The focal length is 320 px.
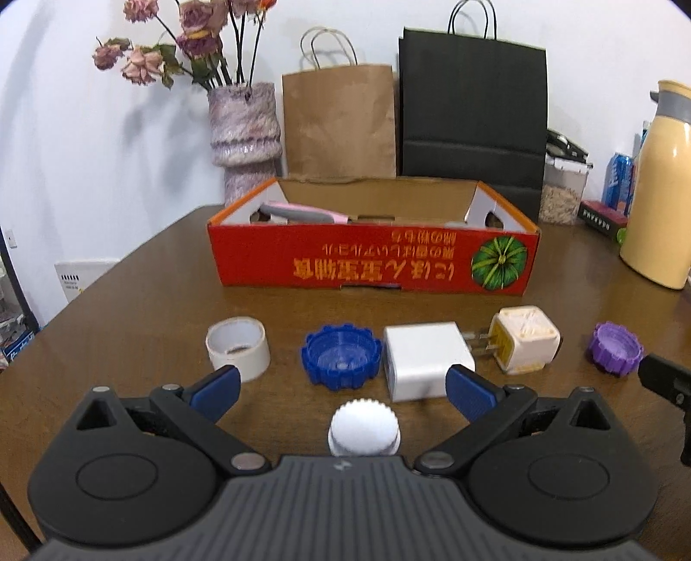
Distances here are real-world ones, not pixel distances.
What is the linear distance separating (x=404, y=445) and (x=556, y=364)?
0.144 meters

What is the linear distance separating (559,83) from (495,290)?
1.751ft

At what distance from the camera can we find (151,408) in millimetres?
80

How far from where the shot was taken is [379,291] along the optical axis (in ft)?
1.023

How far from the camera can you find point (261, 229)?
0.290 meters

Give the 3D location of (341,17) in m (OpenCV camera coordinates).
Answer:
(-0.003, -0.511, 0.451)

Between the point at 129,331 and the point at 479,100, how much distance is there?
56.7cm

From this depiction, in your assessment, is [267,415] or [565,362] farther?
[565,362]

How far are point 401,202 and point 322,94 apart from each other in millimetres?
244

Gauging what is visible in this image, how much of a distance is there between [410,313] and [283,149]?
0.461 metres

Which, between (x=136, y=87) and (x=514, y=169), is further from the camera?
(x=136, y=87)

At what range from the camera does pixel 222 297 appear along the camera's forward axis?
314 mm

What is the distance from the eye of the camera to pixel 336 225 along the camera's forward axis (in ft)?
0.914

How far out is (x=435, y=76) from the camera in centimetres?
41.3

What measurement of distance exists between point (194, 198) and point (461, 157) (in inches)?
22.67

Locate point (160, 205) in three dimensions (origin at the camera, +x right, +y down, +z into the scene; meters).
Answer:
(-0.455, -0.206, 0.693)

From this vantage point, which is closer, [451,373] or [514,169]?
[451,373]

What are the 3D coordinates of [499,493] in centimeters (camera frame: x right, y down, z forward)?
(2.9, 3.8, 4.6)

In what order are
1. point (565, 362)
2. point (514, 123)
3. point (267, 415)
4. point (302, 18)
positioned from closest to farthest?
point (267, 415) → point (565, 362) → point (514, 123) → point (302, 18)

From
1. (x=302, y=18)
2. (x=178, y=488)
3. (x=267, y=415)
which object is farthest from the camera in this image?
(x=302, y=18)

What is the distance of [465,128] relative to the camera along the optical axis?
44.5 cm

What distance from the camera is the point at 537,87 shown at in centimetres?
38.2

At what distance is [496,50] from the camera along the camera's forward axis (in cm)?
37.1
